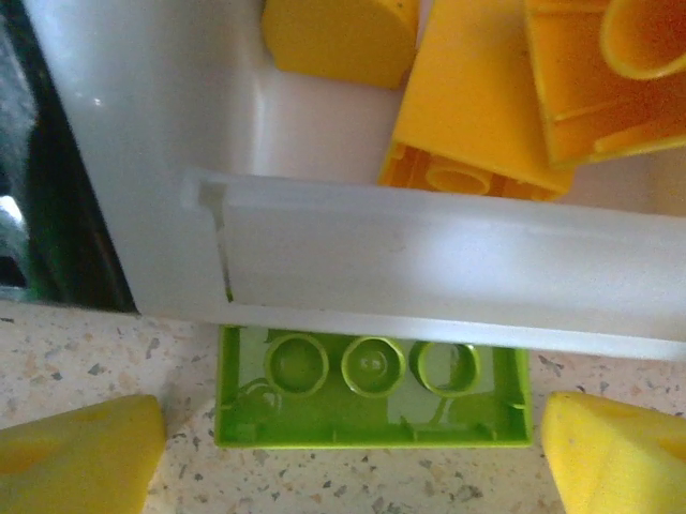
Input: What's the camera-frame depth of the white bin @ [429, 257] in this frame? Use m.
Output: Close to 0.062m.
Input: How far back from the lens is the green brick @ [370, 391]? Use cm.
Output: 8.7cm or so.
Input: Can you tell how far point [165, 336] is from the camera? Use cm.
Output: I'd estimate 9.8cm.
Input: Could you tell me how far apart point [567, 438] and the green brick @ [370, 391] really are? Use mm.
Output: ~41mm
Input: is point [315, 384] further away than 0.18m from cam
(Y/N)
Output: N.
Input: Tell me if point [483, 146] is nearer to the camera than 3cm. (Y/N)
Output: N.
